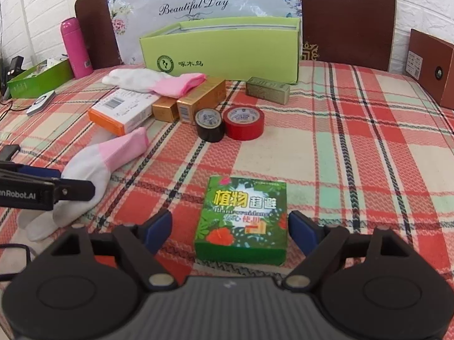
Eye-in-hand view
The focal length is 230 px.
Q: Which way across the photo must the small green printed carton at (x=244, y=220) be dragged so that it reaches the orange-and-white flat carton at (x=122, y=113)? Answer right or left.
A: left
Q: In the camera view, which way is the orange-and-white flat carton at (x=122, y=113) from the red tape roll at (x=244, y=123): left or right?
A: left
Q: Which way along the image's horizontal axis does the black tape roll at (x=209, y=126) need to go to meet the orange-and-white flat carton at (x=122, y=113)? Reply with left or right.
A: left
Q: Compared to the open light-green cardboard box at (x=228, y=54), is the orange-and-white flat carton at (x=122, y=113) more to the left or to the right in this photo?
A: left
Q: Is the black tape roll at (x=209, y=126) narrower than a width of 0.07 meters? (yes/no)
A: yes
